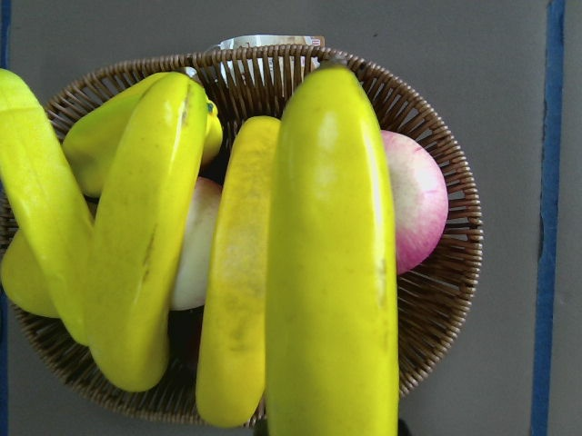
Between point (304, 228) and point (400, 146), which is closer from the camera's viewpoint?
point (304, 228)

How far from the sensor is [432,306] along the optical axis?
0.24 meters

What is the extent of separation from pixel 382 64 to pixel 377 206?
0.645 ft

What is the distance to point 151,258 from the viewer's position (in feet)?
0.64

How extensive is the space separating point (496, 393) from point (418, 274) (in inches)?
3.75

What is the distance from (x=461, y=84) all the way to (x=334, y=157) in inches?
7.72

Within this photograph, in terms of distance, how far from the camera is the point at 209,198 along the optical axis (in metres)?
0.23

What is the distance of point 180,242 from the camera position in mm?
212

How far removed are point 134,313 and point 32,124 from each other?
126mm

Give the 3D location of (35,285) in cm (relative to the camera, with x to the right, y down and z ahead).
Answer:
(-15.0, 4.0, 24.5)

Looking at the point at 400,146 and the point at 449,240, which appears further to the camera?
the point at 449,240

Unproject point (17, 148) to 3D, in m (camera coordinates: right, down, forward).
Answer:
(-0.147, -0.037, 0.225)

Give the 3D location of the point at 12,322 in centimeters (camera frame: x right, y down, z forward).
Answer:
(-22.8, 8.7, 34.1)

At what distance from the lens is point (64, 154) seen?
23.9 centimetres

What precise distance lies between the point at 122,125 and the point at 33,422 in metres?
0.27

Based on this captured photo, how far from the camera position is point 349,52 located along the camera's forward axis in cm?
28.4

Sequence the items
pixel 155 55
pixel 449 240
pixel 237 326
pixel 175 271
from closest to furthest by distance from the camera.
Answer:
pixel 237 326, pixel 175 271, pixel 449 240, pixel 155 55

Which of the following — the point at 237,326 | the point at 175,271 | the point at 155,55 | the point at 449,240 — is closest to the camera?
the point at 237,326

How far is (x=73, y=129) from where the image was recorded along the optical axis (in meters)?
0.25

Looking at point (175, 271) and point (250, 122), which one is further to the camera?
point (250, 122)

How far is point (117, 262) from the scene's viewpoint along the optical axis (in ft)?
0.65

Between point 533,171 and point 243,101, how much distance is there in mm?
190

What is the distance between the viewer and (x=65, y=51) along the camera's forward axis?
12.84 inches
